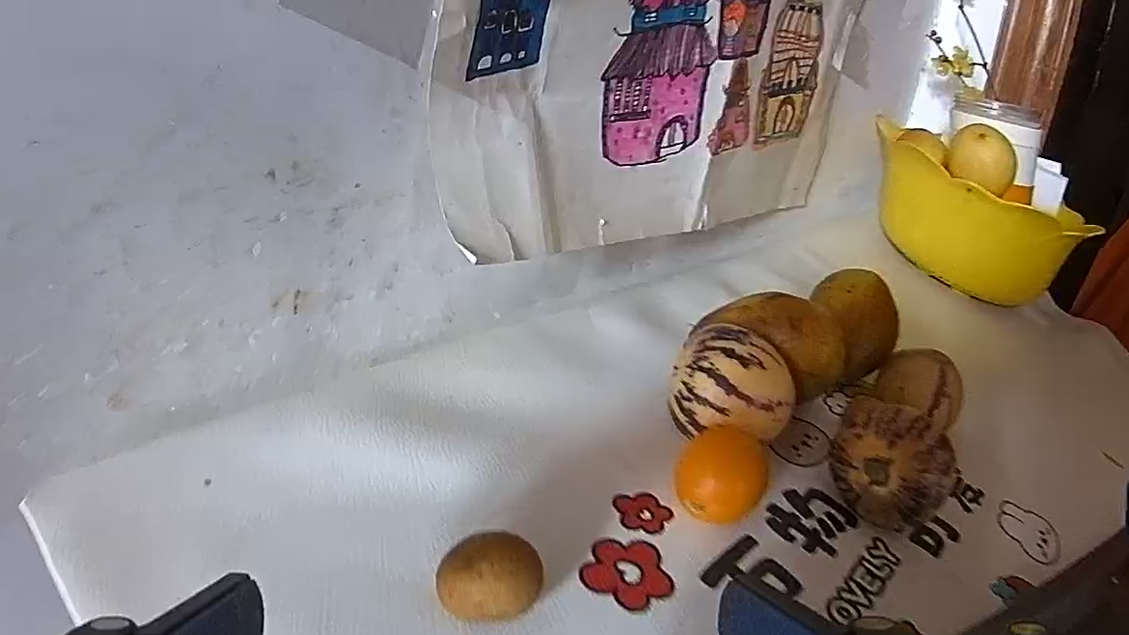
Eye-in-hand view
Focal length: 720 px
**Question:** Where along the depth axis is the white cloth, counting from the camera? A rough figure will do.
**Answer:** 24cm.

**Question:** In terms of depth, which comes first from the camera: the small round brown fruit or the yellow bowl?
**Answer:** The small round brown fruit.

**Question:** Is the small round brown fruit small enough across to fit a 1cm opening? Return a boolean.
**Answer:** False

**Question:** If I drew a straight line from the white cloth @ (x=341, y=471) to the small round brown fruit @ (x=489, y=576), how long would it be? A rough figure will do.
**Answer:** 8cm.

